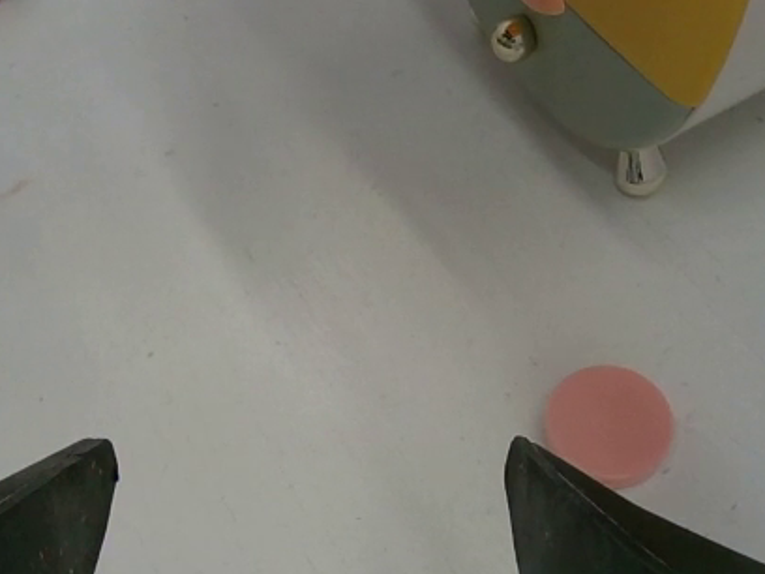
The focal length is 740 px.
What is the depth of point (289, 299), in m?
0.40
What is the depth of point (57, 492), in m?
0.12
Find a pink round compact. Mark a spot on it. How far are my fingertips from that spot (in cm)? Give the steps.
Where the fingertips would meet: pixel (308, 460), depth ≈ 14.9 cm
Pink round compact: pixel (608, 422), depth ≈ 32.4 cm
Forward = object depth − fingertip depth = 32.4 − 14.9 = 17.5 cm
Right of the fingertips ≈ 12.5 cm
Down from the fingertips ≈ 0.3 cm
Total distance = √(forward² + right² + down²) = √(17.5² + 12.5² + 0.3²) = 21.5 cm
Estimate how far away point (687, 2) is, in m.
0.26
